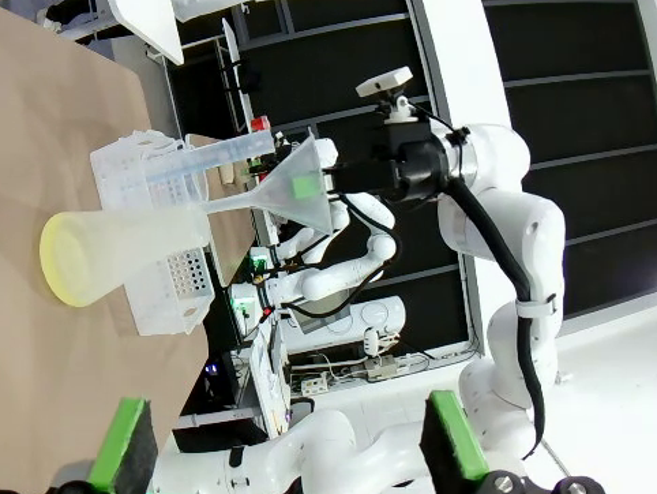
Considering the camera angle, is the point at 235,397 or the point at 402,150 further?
the point at 235,397

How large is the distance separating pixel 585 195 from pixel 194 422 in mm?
4461

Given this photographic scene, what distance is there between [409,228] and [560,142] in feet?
5.939

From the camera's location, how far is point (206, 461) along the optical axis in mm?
845

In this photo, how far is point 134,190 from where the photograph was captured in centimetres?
61.2

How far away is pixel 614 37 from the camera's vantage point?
14.312ft

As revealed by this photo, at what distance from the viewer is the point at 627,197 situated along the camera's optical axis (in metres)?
4.826

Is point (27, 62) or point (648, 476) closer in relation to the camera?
point (27, 62)

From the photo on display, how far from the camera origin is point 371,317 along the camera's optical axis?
3.625 metres

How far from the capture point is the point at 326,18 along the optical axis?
158.22 inches

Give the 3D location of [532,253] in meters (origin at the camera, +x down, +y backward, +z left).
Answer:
(0.005, -0.544, -0.238)

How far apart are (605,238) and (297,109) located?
358.6 cm

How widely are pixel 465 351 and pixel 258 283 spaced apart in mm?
3581

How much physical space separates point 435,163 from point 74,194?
0.427 meters

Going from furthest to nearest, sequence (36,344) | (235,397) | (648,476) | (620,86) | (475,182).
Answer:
(620,86)
(648,476)
(235,397)
(475,182)
(36,344)

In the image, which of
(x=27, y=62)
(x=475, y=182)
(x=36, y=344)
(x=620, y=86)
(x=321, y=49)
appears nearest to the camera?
(x=36, y=344)

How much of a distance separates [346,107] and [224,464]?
381.4 cm

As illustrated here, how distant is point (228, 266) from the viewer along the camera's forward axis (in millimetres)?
1969

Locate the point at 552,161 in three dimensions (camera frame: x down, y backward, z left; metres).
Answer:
(-0.867, -4.576, -2.261)

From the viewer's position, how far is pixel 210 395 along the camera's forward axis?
2829 millimetres

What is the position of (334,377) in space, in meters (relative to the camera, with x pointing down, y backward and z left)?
(1.394, -5.169, -0.076)

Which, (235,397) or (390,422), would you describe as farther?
(390,422)

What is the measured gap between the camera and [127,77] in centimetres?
82.2
